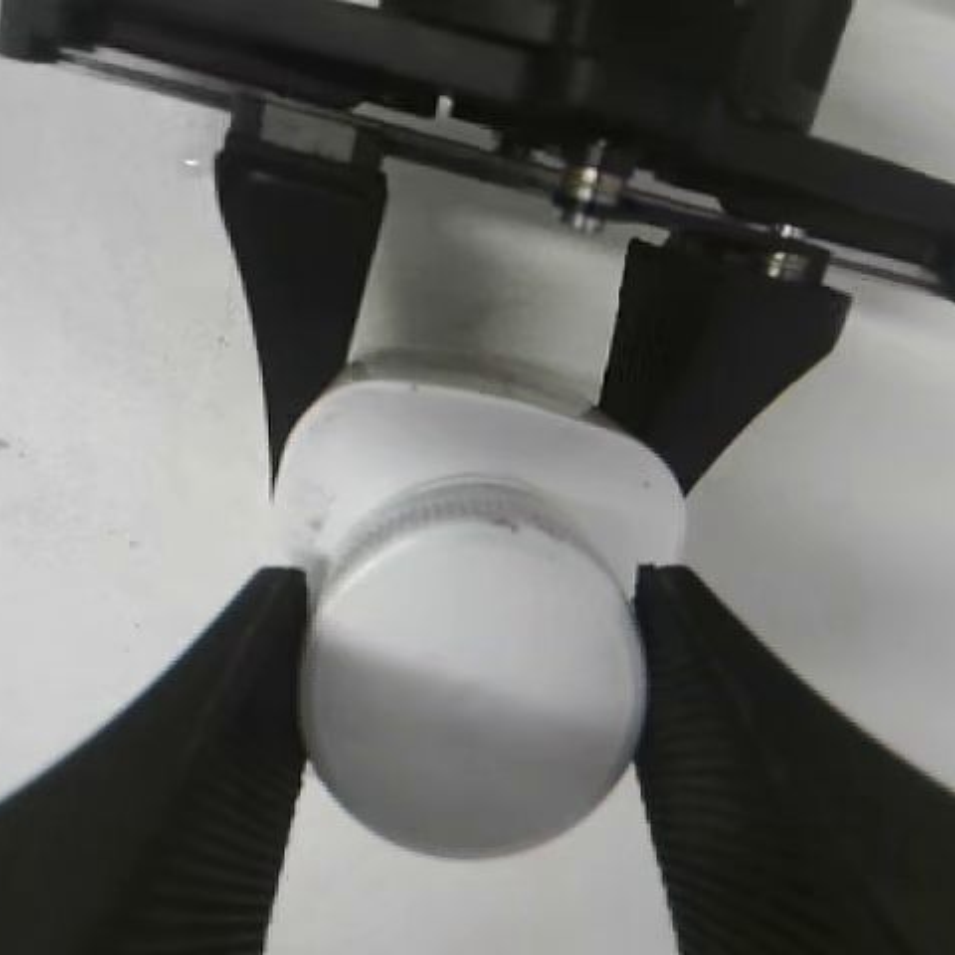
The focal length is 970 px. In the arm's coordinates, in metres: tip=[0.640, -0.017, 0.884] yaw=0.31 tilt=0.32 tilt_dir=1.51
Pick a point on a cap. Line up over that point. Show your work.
Cap: at (472, 687)
Spot straight below the gripper: (474, 645)
Error right in the picture ≈ -0.003 m
Error up in the picture ≈ 0.003 m
Picture right, in the arm's axes = (cos(yaw), sin(yaw)) = (cos(0.31), sin(0.31)) = (0.952, 0.305)
Picture up, in the arm's axes = (-sin(yaw), cos(yaw)) = (-0.305, 0.952)
Move = error right × picture right + error up × picture up = -0.003 × (0.952, 0.305) + 0.003 × (-0.305, 0.952) = (-0.004, 0.002) m
New position = tip + move = (0.640, -0.017) + (-0.004, 0.002) = (0.636, -0.015) m
Distance to move = √((-0.004)² + 0.002²) = 0.004 m
Lined up before the move (within 0.02 m)? 0.004 < 0.02, so yes
